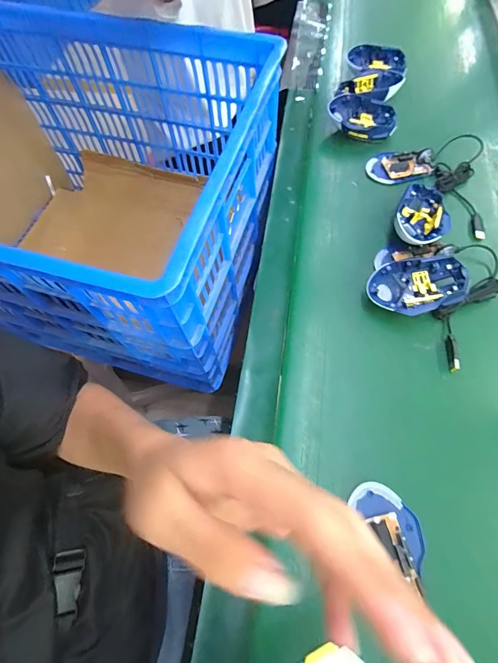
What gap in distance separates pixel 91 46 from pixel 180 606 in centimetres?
85.7

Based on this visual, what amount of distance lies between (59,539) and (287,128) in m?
0.70

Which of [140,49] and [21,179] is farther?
[21,179]

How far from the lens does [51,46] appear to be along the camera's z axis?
590mm

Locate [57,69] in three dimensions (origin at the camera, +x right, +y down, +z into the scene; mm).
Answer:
(-367, -502, 624)

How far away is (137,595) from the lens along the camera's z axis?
13.80 inches

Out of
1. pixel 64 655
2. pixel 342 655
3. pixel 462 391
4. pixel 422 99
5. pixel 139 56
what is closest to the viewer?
pixel 342 655

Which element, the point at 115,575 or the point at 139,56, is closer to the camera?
the point at 115,575

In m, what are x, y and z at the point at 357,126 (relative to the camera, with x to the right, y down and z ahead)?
(0.187, -0.352, 0.560)

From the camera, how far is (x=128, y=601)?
1.127 ft

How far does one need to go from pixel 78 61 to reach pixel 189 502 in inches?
30.94

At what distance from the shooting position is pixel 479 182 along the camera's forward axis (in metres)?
0.53

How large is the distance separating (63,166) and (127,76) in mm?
347

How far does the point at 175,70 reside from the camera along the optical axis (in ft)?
1.82

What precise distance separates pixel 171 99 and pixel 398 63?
448mm

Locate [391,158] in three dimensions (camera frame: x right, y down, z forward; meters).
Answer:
(0.240, -0.292, 0.550)

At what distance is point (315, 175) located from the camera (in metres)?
0.55

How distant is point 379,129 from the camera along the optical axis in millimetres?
566

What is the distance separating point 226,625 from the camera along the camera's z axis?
318 millimetres

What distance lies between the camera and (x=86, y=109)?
2.242ft

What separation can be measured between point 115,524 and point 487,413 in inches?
20.27

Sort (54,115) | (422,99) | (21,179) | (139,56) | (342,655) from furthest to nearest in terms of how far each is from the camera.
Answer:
(422,99)
(21,179)
(54,115)
(139,56)
(342,655)

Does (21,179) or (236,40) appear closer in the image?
(236,40)
